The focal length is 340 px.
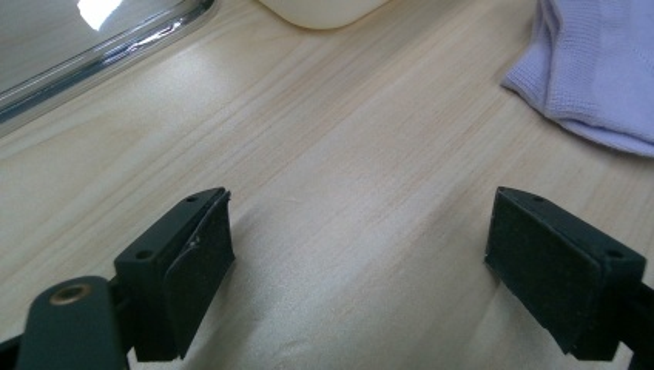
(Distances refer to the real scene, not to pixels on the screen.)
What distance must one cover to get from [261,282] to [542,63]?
0.138 metres

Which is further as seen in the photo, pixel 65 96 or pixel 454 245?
pixel 65 96

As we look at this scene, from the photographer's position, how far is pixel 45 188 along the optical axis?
4.49 inches

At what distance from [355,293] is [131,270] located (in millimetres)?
61

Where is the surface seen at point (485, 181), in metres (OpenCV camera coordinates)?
(0.055, -0.001, 0.117)

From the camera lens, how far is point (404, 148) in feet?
0.404

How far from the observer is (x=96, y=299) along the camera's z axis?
0.190ft

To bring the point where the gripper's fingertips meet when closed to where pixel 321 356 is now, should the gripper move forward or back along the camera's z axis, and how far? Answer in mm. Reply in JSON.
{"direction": "back", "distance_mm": 22}

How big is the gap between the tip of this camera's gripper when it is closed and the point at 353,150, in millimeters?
22

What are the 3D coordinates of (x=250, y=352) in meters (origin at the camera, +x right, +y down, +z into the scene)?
(-0.021, 0.046, 0.091)

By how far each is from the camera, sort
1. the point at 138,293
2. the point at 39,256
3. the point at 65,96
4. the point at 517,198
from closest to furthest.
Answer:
the point at 138,293 < the point at 517,198 < the point at 39,256 < the point at 65,96

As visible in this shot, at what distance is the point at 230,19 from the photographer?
6.14 inches

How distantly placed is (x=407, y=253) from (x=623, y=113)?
0.310 feet

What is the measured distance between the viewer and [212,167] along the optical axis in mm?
119

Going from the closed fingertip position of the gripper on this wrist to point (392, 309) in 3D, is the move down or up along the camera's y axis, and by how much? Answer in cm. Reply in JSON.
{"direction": "down", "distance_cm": 2.9}

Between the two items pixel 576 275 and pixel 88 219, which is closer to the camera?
pixel 576 275

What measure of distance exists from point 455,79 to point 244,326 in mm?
123

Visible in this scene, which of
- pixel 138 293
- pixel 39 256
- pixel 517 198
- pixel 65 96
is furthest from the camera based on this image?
pixel 65 96

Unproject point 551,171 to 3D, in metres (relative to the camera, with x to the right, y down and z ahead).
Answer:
(0.080, -0.005, 0.118)

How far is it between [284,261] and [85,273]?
0.060 m

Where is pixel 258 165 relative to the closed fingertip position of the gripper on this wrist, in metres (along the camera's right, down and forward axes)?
(-0.034, -0.014, 0.006)

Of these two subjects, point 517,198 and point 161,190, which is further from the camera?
point 161,190

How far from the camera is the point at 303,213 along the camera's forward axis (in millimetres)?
111

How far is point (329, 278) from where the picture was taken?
0.331 ft

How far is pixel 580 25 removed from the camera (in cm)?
13.3

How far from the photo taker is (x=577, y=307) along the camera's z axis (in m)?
0.063

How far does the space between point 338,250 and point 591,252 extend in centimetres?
6.4
